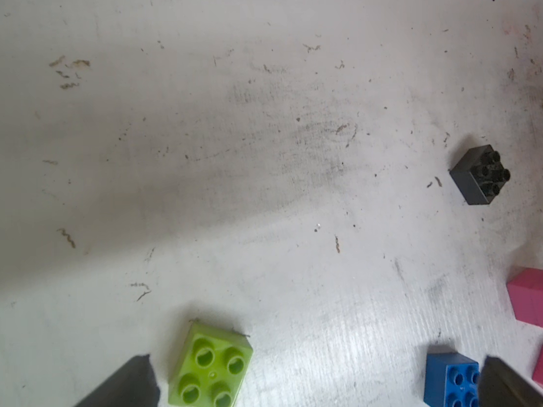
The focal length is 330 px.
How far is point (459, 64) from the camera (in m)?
0.27
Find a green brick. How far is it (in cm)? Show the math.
Pixel: (212, 368)
Edge pixels: (178, 359), (243, 382)
Span in pixels = sqrt((243 - 178)^2 + (382 - 359)^2) = 69 px
Real span: about 3.4 cm
Depth = focal length * real span / span in pixels = 330 * 3.4 / 69 = 16.3 cm
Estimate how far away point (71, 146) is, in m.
0.16
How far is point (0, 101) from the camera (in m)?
0.15
